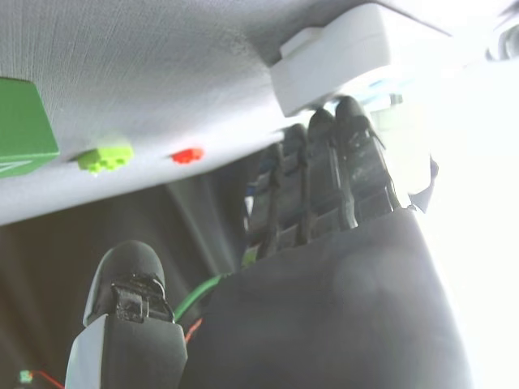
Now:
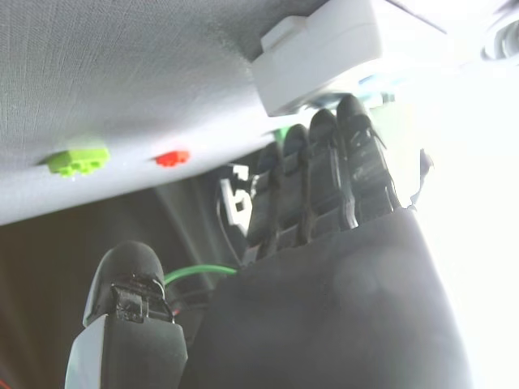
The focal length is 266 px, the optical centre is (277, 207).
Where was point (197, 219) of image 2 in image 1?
[208, 215]
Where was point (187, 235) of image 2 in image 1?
[199, 230]
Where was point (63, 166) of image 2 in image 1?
[92, 163]
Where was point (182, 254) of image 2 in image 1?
[192, 250]
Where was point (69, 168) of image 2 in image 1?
[97, 164]
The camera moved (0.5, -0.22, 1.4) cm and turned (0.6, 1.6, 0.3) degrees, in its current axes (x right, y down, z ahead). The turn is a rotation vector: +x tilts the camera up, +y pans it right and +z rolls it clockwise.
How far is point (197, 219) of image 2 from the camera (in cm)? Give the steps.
In image 1: (208, 215)
Lens distortion: small
Without the rotation = (208, 215) rotated by (-0.6, -1.6, -0.3) degrees = (200, 218)
Disparity in x = 200 - 197 = 3 px, too small to triangulate
Estimated depth ≈ 88.0 cm
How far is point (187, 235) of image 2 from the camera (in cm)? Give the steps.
In image 1: (199, 230)
Lens distortion: small
Without the rotation = (199, 230) rotated by (-0.6, -1.6, -0.3) degrees = (191, 233)
Disparity in x = 191 - 187 = 4 px, too small to triangulate
Estimated depth ≈ 85.7 cm
